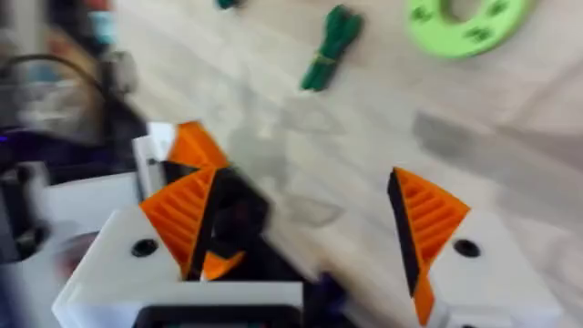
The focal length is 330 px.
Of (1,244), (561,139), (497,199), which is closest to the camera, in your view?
(561,139)

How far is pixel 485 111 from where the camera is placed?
0.287 m

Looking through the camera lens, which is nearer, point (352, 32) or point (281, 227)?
point (352, 32)

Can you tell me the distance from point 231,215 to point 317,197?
8.12 inches

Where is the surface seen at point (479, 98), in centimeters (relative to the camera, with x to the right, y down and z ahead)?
(15.9, -5.2, 28.8)

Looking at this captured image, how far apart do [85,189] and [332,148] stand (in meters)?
0.278

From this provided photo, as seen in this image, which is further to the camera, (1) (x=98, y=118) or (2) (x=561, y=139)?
(1) (x=98, y=118)

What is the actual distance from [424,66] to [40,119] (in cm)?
139.5

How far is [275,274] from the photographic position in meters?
0.568

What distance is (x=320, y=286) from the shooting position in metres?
0.459

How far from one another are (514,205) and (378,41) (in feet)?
0.653

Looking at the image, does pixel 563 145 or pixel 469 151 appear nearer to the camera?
pixel 563 145

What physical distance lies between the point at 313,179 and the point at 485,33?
263 millimetres

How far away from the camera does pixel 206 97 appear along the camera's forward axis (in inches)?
23.25

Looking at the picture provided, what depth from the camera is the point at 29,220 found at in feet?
1.097

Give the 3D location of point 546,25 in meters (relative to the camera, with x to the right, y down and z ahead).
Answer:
(0.184, -0.098, 0.244)

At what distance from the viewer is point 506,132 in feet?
0.918

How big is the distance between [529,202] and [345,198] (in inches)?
7.66

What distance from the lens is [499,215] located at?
30.0 cm

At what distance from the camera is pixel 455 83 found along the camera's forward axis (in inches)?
11.76

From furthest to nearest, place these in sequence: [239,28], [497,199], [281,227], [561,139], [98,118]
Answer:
1. [98,118]
2. [281,227]
3. [239,28]
4. [497,199]
5. [561,139]

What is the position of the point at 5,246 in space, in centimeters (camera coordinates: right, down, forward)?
(-28.0, 8.5, 32.2)

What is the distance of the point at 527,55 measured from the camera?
0.256 meters
